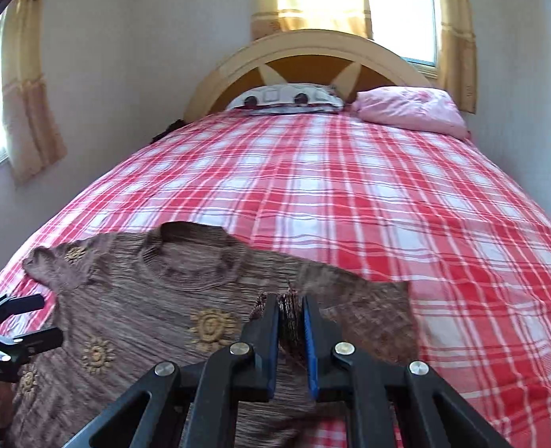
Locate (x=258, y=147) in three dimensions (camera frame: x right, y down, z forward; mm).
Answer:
(-56, -244, 757)

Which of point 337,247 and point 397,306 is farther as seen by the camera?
point 337,247

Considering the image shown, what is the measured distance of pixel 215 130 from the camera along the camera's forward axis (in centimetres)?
107.1

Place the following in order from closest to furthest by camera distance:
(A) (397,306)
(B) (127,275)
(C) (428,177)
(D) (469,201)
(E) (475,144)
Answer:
(A) (397,306) → (B) (127,275) → (D) (469,201) → (C) (428,177) → (E) (475,144)

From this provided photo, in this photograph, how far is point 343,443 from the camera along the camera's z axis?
0.126 metres

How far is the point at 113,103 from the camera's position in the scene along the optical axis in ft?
4.776

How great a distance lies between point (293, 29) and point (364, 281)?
1659 mm

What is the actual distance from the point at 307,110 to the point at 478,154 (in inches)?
34.06

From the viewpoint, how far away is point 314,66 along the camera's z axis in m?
1.322

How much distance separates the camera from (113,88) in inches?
55.67

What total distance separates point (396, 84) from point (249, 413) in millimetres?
1694

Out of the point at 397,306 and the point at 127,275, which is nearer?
the point at 397,306

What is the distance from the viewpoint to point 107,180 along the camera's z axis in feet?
2.428

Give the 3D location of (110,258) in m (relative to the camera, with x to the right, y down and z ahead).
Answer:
(-0.283, 0.055, 0.346)

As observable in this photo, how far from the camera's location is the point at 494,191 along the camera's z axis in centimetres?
45.4

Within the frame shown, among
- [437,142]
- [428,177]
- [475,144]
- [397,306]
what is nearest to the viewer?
[397,306]

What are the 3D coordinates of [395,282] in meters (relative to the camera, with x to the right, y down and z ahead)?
(0.143, 0.068, 0.261)

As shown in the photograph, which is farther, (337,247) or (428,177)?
(428,177)

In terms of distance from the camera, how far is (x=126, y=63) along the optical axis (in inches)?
57.19

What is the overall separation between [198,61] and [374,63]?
49.68 inches

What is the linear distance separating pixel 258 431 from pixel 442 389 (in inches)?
6.41

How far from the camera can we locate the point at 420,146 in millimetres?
721

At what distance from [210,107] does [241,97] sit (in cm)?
51.8
